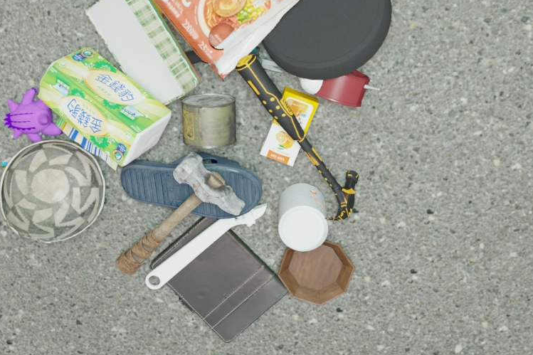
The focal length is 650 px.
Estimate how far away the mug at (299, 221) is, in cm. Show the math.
Opposite edges: (302, 183), (302, 251)
Physical size across the line of sight ≈ 11.5 cm
Size in the image = 251 - 183 = 68 px
Depth = focal length × physical size / size in the image = 650 × 11.5 / 68 = 109.9 cm
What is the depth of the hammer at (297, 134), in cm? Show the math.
Opposite edges: (249, 53), (350, 213)
Physical size across the line of sight ≈ 29.7 cm
Size in the image = √((350 - 249)² + (213 - 53)²) = 189 px
Depth = focal length × physical size / size in the image = 650 × 29.7 / 189 = 102.1 cm
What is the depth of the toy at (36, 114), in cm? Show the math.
Opposite edges: (32, 87), (57, 135)
Physical size across the line of sight ≈ 9.4 cm
Size in the image = √((57 - 32)² + (135 - 87)²) = 54 px
Depth = focal length × physical size / size in the image = 650 × 9.4 / 54 = 113.1 cm
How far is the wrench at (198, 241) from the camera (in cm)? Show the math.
Opposite edges: (145, 285), (265, 204)
Physical size across the line of sight ≈ 25.4 cm
Size in the image = √((265 - 145)² + (285 - 204)²) = 145 px
Depth = focal length × physical size / size in the image = 650 × 25.4 / 145 = 113.9 cm
